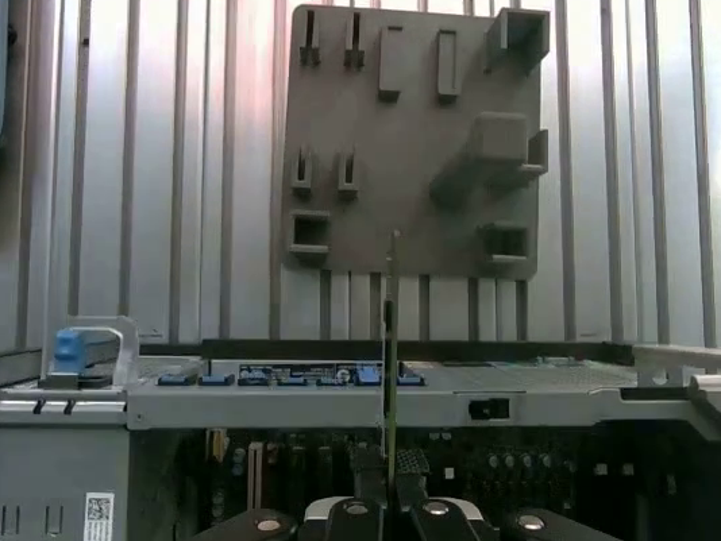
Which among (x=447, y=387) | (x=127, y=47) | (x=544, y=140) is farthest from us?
(x=127, y=47)

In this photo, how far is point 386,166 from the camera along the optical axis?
430mm

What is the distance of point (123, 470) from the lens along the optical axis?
252 mm

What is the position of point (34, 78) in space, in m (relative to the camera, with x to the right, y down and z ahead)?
(-0.266, -0.157, 0.427)

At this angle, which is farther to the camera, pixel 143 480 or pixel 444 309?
pixel 444 309

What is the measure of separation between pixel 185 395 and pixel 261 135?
0.812 feet

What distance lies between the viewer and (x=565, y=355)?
1.361ft

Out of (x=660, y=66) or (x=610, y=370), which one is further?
(x=660, y=66)

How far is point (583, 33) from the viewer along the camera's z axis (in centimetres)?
45.6

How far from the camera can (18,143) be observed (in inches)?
16.46

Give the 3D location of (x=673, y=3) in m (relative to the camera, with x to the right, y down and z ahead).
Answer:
(0.271, -0.232, 0.463)

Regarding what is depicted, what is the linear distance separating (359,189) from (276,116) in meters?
0.09

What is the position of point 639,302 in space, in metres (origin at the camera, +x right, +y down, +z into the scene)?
(0.229, 0.027, 0.441)

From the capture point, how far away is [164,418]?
25.0 cm

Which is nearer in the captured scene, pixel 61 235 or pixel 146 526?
pixel 146 526

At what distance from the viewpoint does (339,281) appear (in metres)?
0.43

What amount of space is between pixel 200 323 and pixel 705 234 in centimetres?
42.2

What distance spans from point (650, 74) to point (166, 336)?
1.502 ft

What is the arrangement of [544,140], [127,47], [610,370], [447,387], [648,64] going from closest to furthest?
[447,387] → [610,370] → [544,140] → [127,47] → [648,64]

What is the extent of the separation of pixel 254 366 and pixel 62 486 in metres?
0.17

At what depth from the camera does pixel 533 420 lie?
26.0cm

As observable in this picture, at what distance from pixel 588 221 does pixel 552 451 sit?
186mm

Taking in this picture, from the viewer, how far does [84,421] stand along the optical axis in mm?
248
